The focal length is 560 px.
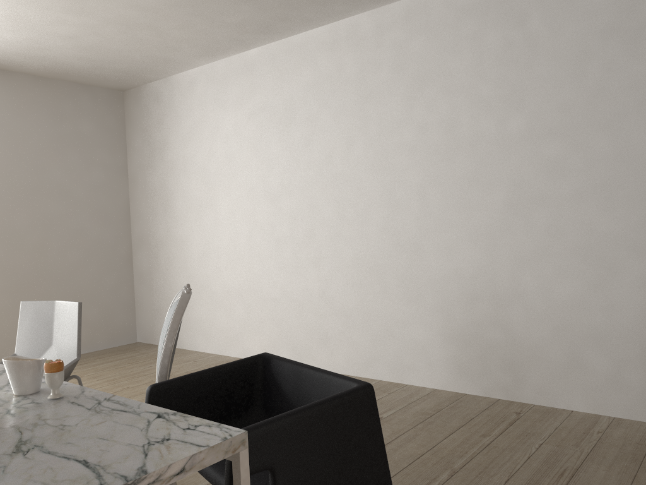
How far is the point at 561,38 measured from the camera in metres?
2.86

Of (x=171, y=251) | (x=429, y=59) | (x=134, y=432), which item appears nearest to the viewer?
(x=134, y=432)

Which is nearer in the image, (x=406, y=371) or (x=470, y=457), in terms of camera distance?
(x=470, y=457)

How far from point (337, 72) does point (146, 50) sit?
1491 millimetres

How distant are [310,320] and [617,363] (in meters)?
1.97

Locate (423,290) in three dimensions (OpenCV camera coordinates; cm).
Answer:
(61, 29, 342)

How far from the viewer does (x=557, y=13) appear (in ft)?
9.40

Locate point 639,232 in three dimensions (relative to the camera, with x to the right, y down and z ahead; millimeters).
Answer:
(1519, -47, 2686)

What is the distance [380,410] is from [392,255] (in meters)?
0.98

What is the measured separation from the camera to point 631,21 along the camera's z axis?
8.74 ft

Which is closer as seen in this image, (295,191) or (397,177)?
(397,177)

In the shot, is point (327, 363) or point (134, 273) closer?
point (327, 363)

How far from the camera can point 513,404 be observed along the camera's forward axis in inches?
120

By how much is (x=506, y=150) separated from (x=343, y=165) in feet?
3.63

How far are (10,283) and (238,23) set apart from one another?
2.74 metres

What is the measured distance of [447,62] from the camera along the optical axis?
10.7 feet

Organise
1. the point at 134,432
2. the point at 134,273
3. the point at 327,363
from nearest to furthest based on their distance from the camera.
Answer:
1. the point at 134,432
2. the point at 327,363
3. the point at 134,273

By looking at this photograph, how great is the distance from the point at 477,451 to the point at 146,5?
9.93 feet

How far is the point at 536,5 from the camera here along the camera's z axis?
293 cm

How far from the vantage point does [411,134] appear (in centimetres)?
342

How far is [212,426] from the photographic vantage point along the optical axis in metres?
1.24

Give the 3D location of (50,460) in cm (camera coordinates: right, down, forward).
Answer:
(-53, 42, 109)

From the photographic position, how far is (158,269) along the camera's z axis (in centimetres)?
508
